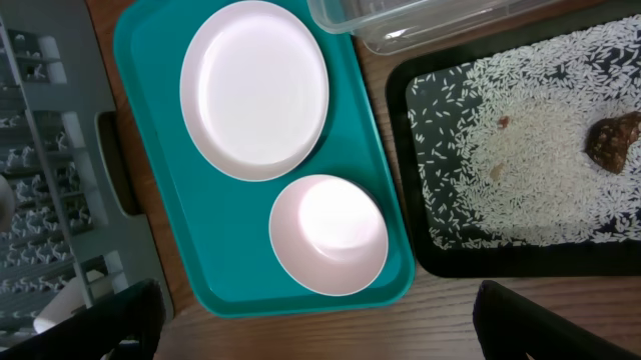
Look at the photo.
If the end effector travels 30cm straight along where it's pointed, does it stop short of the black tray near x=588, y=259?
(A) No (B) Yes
A
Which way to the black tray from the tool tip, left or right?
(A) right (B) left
A
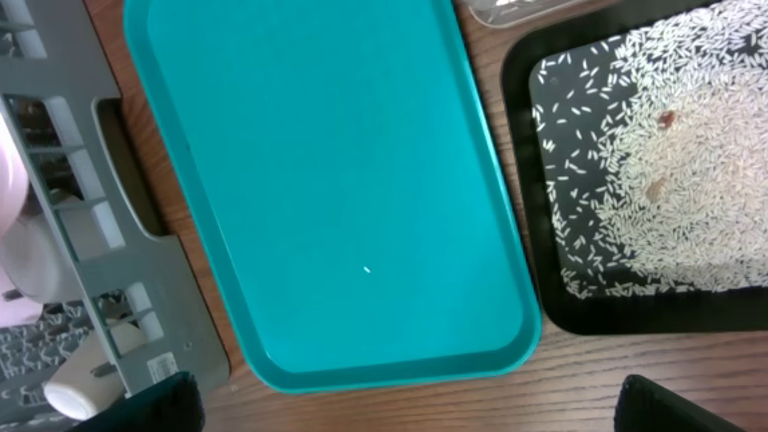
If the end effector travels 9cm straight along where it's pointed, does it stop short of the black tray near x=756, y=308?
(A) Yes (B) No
A
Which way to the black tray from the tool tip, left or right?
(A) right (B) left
A
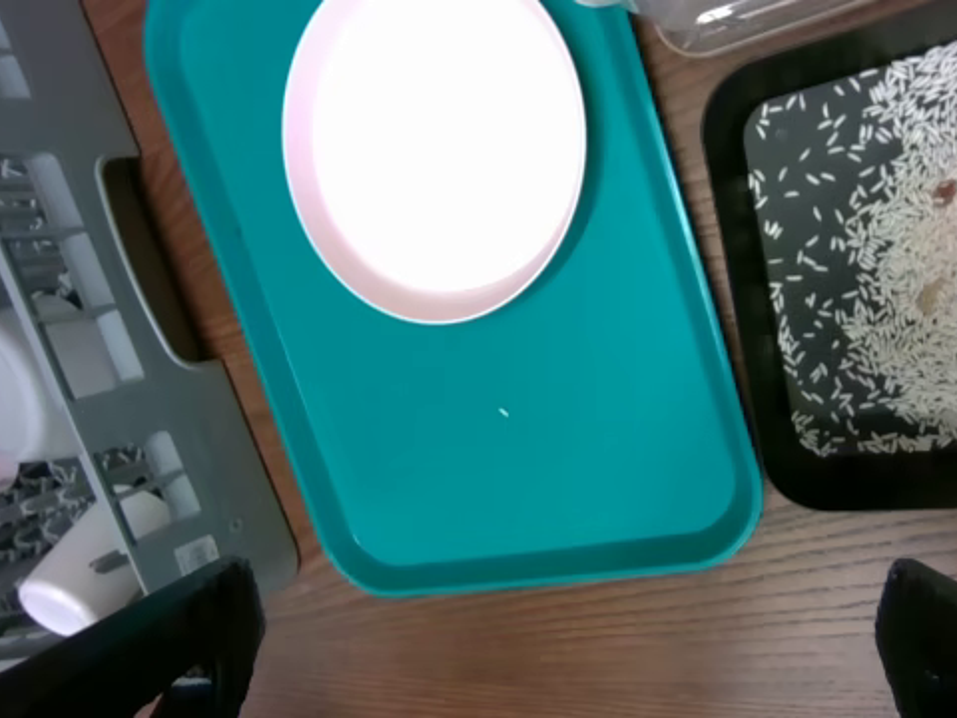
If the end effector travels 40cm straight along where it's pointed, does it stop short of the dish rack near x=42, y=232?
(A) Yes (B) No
B
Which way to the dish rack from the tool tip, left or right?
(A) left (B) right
A
